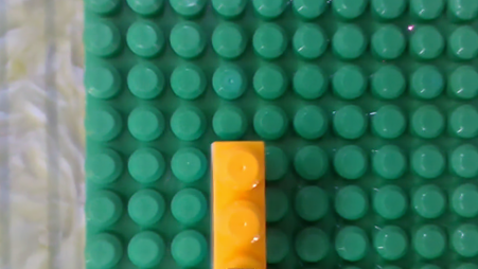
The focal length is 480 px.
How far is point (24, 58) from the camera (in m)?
0.407
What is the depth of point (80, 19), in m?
0.412
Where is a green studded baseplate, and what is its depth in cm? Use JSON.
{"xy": [387, 82], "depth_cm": 37.6}
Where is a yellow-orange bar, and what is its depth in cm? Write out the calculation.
Position in the image: (239, 158)
Edges: (212, 207), (264, 207)
Apparent span = 264 − 212 = 52 px
Actual span ≈ 3.1 cm
Depth = focal length × actual span / apparent span = 480 × 3.1 / 52 = 28.6 cm
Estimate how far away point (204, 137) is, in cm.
36.7
